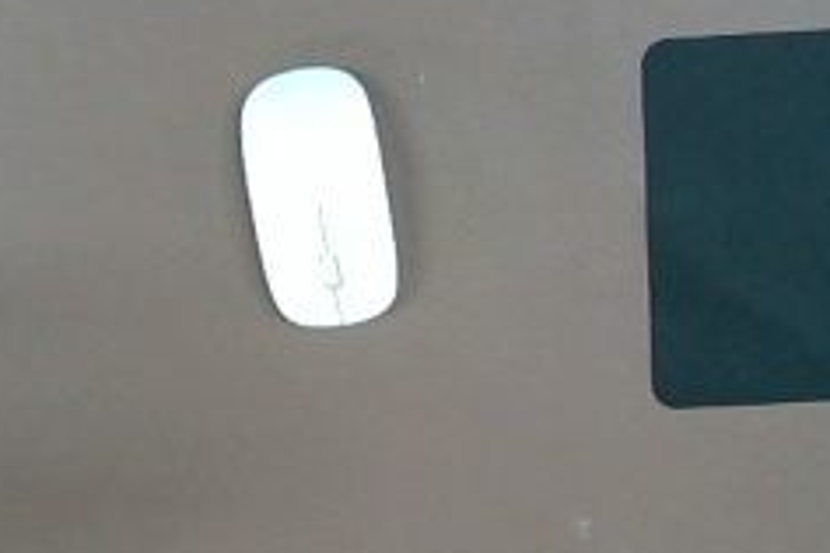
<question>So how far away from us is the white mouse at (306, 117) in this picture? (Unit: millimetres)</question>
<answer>I'd estimate 584 millimetres.</answer>
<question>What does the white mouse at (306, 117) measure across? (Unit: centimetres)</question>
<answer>5.8 centimetres, roughly.</answer>
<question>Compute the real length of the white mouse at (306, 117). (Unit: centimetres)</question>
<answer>About 11.4 centimetres.</answer>
